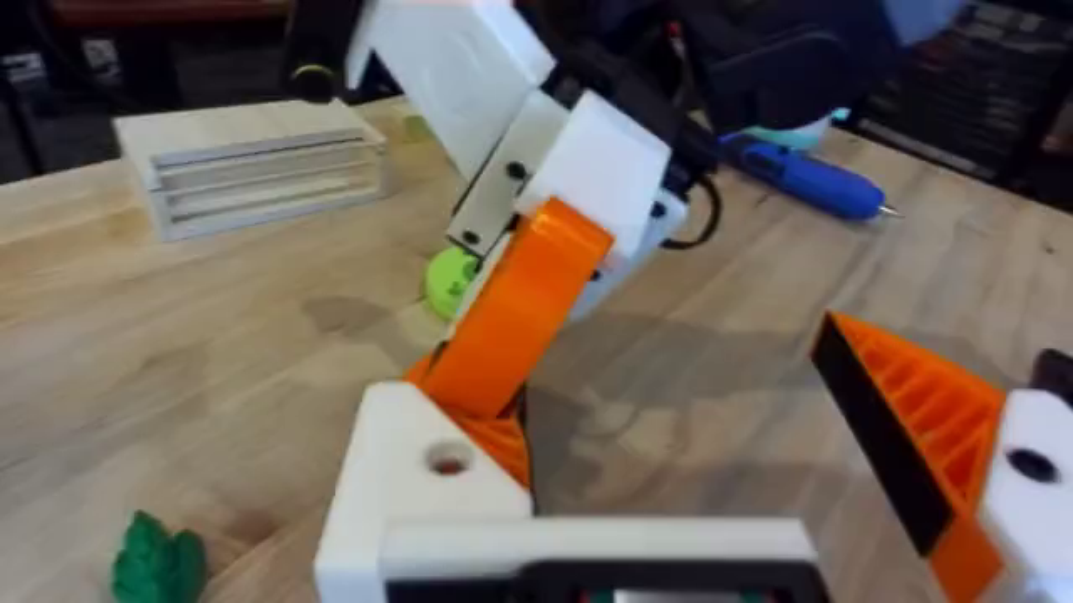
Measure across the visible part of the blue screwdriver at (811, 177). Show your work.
Real size ≈ 4.4 cm
Edge pixels: (803, 199), (818, 160)
Size in pixels = √((818 − 803)² + (199 − 160)²) = 42 px
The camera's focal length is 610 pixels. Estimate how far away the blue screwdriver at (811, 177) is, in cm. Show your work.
Distance from the camera = focal length × real size ÷ size in pixels = 610 × 4.4 ÷ 42 = 63.9 cm
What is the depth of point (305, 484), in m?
0.316
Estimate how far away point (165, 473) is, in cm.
31.0
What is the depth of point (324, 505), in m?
0.308
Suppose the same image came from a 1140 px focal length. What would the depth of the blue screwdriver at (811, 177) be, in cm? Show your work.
Distance from the camera = focal length × real size ÷ size in pixels = 1140 × 4.4 ÷ 42 = 119.4 cm
